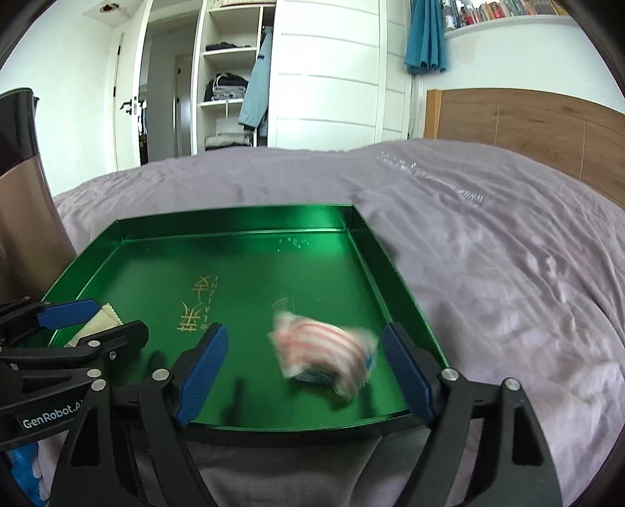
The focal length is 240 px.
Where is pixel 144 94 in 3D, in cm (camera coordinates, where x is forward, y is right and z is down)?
(216.6, -224.2, -233.6)

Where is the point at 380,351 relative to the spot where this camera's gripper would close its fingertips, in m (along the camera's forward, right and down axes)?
(0.008, 0.045, 0.019)

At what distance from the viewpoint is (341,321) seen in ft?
0.522

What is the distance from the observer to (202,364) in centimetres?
7.9

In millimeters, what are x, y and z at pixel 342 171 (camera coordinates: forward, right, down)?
(509, 83, -202)

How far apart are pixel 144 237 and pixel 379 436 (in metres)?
0.301

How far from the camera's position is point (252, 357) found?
0.133 m

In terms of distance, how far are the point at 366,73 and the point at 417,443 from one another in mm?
1651

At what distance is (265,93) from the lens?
3.679 feet

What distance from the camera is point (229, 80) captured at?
116.3cm

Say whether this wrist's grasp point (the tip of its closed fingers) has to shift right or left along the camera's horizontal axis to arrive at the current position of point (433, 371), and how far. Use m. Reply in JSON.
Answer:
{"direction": "right", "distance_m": 0.044}

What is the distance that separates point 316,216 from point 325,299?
0.111 m

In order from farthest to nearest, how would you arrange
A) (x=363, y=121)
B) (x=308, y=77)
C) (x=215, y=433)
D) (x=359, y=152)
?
(x=363, y=121) → (x=308, y=77) → (x=359, y=152) → (x=215, y=433)

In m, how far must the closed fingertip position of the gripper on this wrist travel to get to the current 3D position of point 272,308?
0.046

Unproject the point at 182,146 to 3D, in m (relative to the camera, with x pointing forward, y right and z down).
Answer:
(2.789, -1.730, -1.633)

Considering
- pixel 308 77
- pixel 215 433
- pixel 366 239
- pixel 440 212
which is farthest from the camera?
pixel 308 77

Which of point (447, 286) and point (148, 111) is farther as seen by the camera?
point (148, 111)

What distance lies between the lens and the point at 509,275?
185 mm

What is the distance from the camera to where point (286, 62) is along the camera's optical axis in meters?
1.026

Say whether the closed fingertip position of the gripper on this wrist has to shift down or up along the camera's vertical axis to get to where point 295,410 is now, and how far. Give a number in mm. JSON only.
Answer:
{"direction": "down", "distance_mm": 39}

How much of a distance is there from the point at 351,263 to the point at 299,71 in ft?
4.574

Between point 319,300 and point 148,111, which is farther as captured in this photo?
point 148,111

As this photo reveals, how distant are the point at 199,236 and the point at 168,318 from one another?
0.121 meters

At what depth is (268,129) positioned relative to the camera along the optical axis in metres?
1.239

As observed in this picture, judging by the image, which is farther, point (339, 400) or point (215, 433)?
point (339, 400)

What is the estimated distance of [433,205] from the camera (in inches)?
12.87

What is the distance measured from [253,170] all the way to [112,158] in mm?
2090
